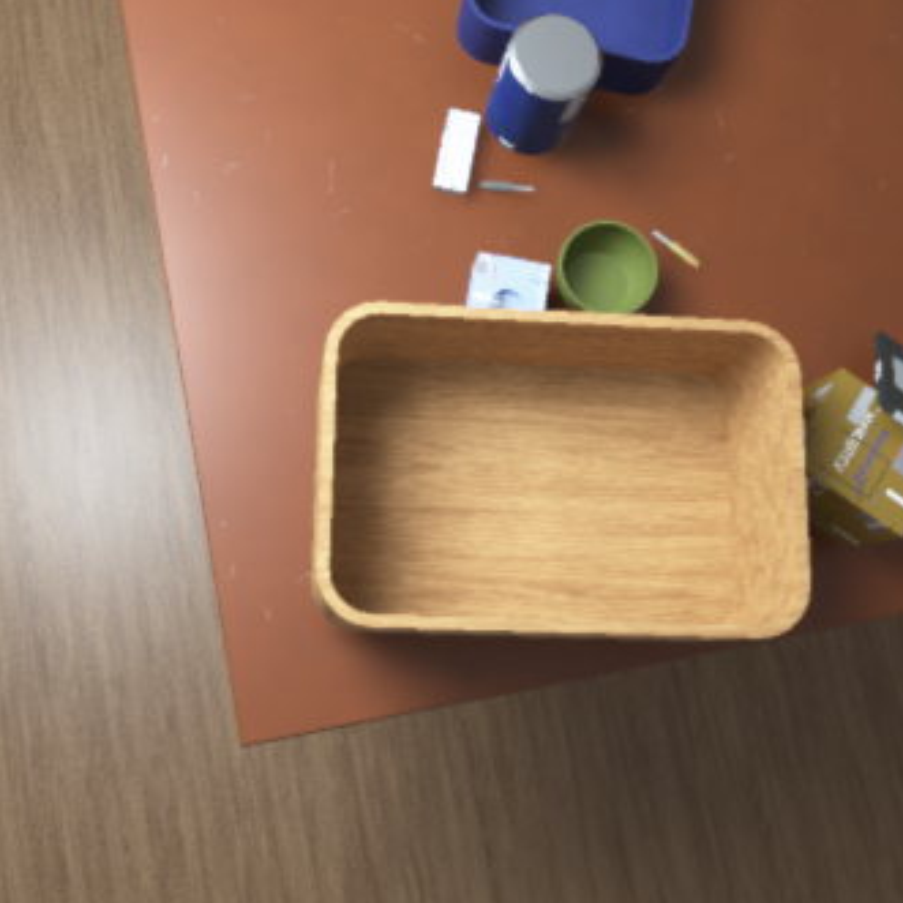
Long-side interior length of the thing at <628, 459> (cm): 33.2
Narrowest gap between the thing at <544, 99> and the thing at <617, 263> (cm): 8.2
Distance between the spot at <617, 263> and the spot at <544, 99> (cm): 16.1
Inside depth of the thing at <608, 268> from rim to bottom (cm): 3.6
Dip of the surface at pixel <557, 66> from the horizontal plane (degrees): 0
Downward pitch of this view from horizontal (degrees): 77
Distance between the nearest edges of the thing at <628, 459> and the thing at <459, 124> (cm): 13.9
